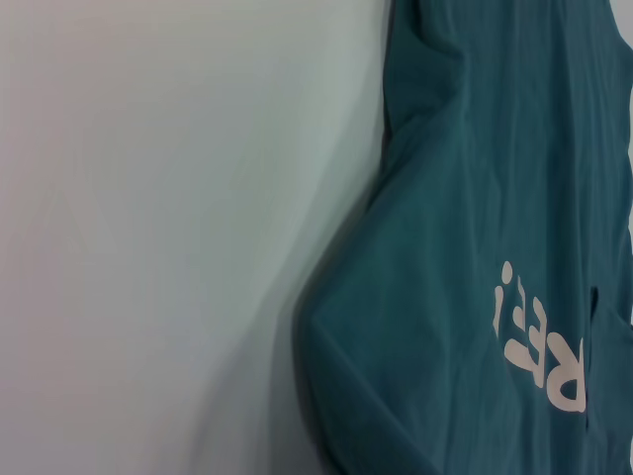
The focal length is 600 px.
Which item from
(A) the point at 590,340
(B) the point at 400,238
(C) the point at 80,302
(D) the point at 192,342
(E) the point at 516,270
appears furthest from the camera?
(A) the point at 590,340

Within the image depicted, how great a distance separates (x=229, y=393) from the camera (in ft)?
0.57

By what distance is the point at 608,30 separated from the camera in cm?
67.0

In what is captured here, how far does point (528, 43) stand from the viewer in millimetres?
436

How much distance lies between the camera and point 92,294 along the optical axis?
0.14 m

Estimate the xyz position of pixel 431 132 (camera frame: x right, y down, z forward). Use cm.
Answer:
(5.2, -4.7, 26.1)

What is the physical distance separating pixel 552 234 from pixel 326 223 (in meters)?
0.27

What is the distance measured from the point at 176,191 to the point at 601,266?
1.546ft

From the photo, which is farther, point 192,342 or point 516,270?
point 516,270

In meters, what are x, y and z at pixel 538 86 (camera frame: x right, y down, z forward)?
(0.167, -0.114, 0.446)

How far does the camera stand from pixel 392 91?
271 millimetres

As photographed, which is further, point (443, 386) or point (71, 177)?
point (443, 386)

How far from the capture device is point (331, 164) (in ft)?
0.74

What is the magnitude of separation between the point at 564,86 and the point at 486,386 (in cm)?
28.1

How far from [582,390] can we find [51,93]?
392mm

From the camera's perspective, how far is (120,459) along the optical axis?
145 mm

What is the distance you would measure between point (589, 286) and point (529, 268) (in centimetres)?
12.0

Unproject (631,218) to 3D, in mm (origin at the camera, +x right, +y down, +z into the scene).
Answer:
(345, -25, 655)

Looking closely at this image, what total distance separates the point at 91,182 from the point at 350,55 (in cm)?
13.6

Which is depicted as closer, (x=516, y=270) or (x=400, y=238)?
(x=400, y=238)

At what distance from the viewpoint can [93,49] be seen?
0.491 ft

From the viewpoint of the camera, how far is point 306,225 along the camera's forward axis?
0.21 m

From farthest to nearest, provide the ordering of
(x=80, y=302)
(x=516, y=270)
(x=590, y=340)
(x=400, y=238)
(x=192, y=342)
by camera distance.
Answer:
(x=590, y=340) → (x=516, y=270) → (x=400, y=238) → (x=192, y=342) → (x=80, y=302)
